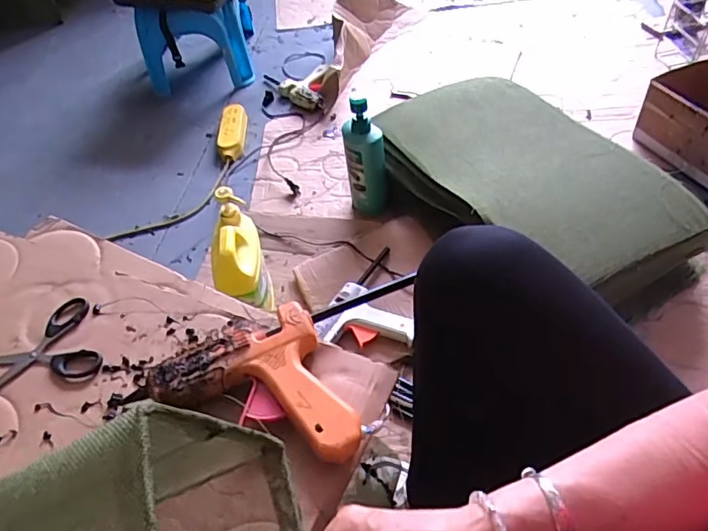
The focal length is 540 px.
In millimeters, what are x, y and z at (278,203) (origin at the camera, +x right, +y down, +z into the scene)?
(-163, -134, 1179)

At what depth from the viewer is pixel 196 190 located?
4.053 ft

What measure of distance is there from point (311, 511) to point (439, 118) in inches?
33.40

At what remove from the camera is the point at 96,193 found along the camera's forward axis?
127.1cm

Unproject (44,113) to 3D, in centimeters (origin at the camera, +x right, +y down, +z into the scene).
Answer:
(-81.6, -40.2, 143.9)

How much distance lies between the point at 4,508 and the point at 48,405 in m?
0.281

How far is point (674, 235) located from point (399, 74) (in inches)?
32.22

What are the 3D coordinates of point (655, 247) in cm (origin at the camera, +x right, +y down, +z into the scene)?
(47.1, -2.9, 85.1)

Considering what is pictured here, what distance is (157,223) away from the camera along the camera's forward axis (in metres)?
1.166

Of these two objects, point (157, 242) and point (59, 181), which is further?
point (59, 181)

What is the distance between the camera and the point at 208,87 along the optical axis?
4.981 feet

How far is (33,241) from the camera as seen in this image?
67.5cm

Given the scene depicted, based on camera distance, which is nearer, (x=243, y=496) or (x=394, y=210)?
(x=243, y=496)

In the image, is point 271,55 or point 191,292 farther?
point 271,55

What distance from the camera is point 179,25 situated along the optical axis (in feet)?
4.598

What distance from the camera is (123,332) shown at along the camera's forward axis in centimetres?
57.3

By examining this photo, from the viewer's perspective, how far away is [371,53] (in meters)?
1.515

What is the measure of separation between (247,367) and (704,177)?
3.340 ft

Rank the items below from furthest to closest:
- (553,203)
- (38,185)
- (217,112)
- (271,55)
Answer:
(271,55) → (217,112) → (38,185) → (553,203)

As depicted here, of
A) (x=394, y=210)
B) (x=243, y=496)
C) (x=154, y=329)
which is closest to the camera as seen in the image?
(x=243, y=496)

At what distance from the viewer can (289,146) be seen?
130.9cm

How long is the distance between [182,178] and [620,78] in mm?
1107

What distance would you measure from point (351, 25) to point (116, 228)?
0.797m
